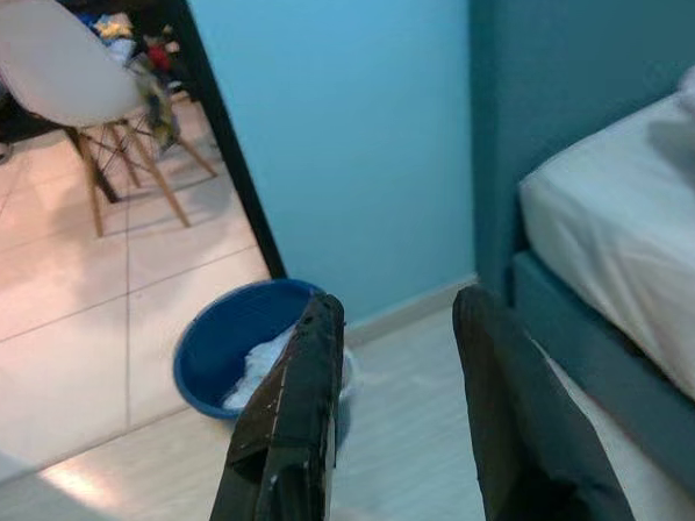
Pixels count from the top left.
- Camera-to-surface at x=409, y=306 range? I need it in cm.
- Close to 109.2 centimetres.
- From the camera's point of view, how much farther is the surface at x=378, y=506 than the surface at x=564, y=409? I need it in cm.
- 76.9 centimetres farther.
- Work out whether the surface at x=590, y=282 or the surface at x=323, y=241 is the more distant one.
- That would be the surface at x=323, y=241.
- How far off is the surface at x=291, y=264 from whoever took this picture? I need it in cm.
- Somewhere near 90.2 centimetres.
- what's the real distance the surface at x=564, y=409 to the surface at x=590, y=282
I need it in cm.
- Around 74.4 centimetres, point to point.
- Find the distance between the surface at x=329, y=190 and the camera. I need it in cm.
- Approximately 83.8 centimetres.
